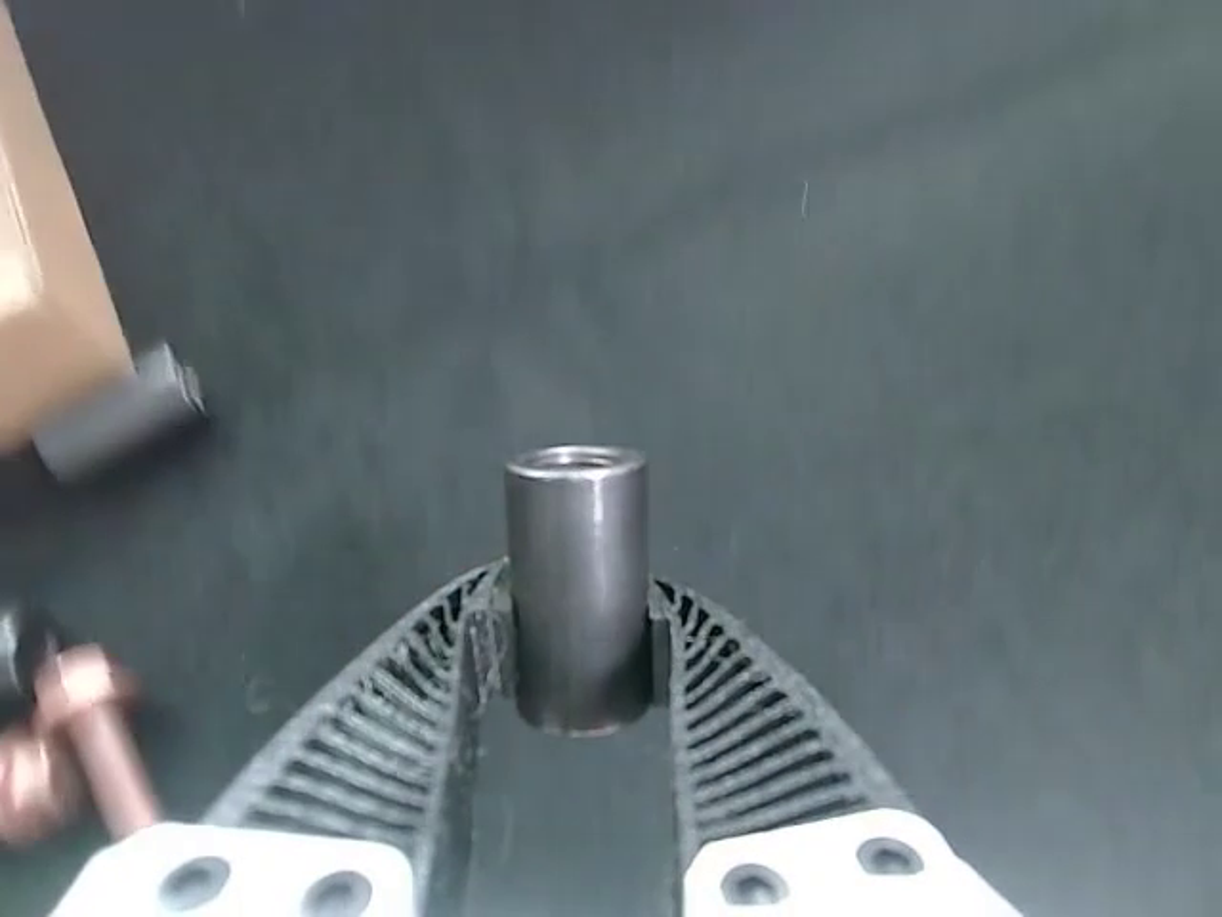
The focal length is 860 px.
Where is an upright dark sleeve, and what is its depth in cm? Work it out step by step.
Position in the image: (573, 575)
Edge pixels: (575, 445), (581, 732)
Span in pixels = sqrt((581 - 575)**2 + (732 - 445)**2) = 287 px
Physical span ~ 4.0 cm
Distance from the camera = focal length * physical span / span in pixels = 860 * 4.0 / 287 = 12.0 cm
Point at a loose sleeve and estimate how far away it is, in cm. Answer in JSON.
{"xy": [115, 425], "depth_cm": 22.0}
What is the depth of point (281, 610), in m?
0.201
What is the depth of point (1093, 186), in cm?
25.4
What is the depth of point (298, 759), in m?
0.088
